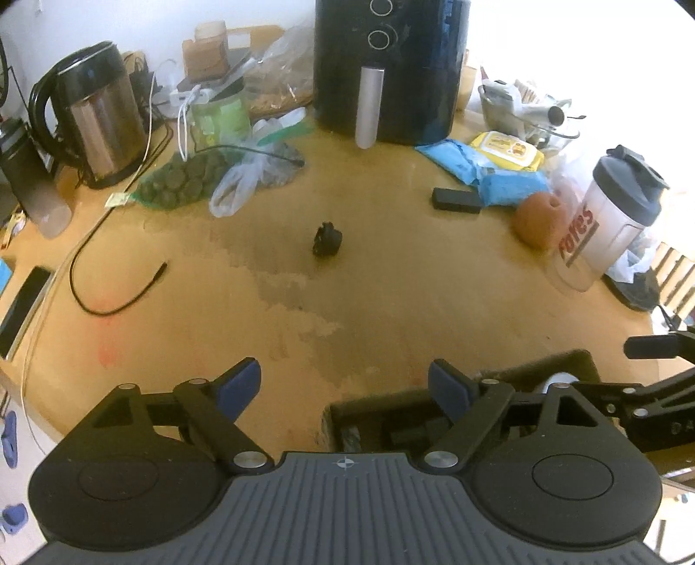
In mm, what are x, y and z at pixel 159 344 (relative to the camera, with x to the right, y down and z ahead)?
(-195, 58, 298)

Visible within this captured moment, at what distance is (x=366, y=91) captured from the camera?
38.8 centimetres

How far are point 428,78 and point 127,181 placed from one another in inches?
21.28

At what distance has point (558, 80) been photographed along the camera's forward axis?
517mm

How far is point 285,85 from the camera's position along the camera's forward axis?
1.855 ft

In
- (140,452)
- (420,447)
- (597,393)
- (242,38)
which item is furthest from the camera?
(242,38)

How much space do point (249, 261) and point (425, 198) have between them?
0.833ft

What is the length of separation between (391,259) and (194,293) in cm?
22.7

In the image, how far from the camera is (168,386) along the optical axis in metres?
0.274

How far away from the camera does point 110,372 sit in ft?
0.901

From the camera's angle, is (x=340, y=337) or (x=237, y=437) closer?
(x=237, y=437)

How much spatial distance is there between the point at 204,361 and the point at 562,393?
0.976 feet

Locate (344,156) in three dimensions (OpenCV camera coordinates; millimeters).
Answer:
(1, -213, 487)

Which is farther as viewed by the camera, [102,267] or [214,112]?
[214,112]

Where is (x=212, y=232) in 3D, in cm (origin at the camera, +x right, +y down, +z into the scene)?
(-17.0, -7.3, 38.7)

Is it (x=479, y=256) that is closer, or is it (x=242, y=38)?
(x=479, y=256)

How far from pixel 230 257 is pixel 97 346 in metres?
0.198

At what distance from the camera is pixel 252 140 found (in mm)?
463

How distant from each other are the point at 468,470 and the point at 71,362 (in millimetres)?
415

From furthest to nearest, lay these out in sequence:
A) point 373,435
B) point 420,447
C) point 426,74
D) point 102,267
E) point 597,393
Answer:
point 426,74 → point 102,267 → point 373,435 → point 420,447 → point 597,393

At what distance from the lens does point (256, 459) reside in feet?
0.200

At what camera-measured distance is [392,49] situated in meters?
0.367

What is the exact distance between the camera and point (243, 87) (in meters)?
0.442
